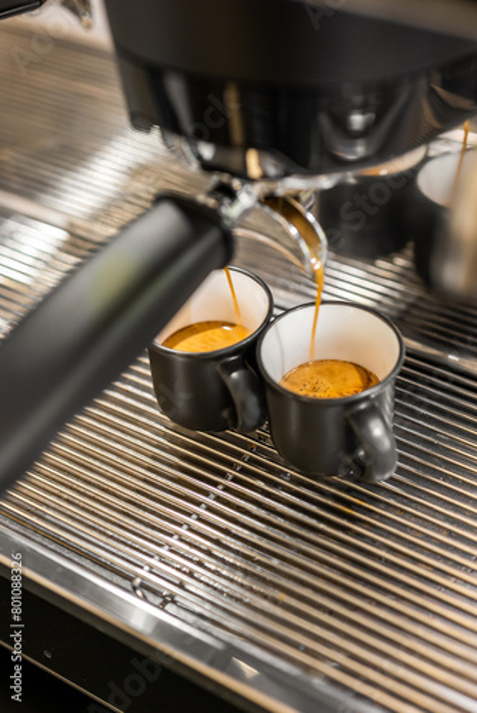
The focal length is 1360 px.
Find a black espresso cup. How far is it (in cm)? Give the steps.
Pixel: (333, 417)
Edges: (322, 304), (344, 474)
Apparent size = sqrt((344 - 322)**2 + (474 - 304)**2) = 171 px
Actual size ~ 7.5 cm
Depth = focal length * actual size / apparent size = 1360 * 7.5 / 171 = 59.6 cm
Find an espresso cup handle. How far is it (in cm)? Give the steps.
Pixel: (373, 442)
Edges: (366, 402), (380, 479)
Apparent size = sqrt((380 - 366)**2 + (479 - 402)**2) = 78 px
Actual size ~ 3.3 cm
Depth = focal length * actual size / apparent size = 1360 * 3.3 / 78 = 57.5 cm
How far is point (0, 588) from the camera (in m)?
0.602
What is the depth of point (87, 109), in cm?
83.3
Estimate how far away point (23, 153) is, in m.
0.807
